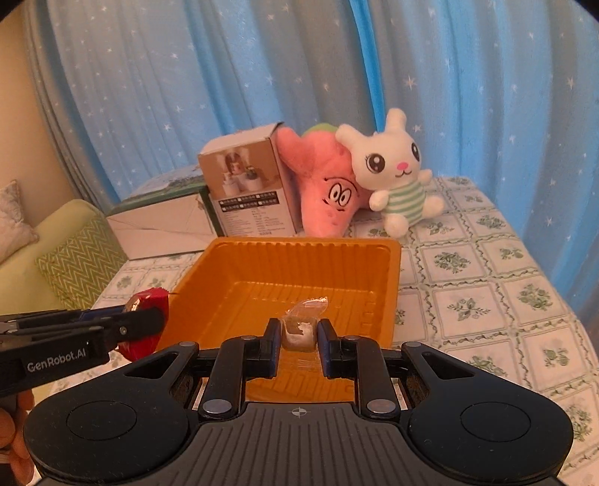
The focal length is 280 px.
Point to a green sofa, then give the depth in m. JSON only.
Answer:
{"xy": [67, 254], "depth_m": 0.911}

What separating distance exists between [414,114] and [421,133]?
45mm

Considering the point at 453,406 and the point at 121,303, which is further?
the point at 121,303

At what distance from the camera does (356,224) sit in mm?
478

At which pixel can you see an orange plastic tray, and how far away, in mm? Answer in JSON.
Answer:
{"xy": [389, 269], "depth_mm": 286}

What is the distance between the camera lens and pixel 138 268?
54.2cm

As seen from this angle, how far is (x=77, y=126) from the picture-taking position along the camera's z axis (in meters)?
0.905

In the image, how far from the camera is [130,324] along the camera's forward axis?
0.141 meters

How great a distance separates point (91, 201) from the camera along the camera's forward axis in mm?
1181

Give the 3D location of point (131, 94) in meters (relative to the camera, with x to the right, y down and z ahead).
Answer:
(-0.594, -0.583, 0.732)

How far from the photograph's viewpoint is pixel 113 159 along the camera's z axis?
3.277 ft

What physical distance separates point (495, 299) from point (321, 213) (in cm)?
28.5

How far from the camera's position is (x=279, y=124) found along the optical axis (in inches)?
17.75

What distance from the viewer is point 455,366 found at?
7.1cm

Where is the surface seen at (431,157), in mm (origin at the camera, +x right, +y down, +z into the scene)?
(295, -225, 543)

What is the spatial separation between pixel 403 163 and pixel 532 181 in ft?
1.517

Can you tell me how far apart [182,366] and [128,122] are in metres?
1.122

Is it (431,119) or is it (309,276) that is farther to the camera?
(431,119)

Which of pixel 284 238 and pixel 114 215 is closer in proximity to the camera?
pixel 284 238
